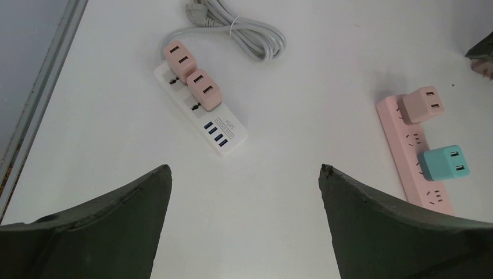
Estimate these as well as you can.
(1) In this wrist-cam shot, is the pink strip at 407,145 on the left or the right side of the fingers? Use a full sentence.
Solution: To grasp the pink strip at 407,145, the jaws have to slide right.
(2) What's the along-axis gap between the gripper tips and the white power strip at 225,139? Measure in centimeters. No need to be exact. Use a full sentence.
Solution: For the fingertips to be even with the white power strip at 225,139, the arm must advance 13 centimeters.
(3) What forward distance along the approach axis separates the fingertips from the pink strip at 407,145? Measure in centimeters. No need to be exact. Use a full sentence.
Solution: The along-axis distance from the fingertips to the pink strip at 407,145 works out to 14 centimeters.
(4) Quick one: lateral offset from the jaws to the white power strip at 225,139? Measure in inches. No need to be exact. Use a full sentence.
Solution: Seen from the wrist camera, the white power strip at 225,139 is offset from the fingertips by 1 inch left.
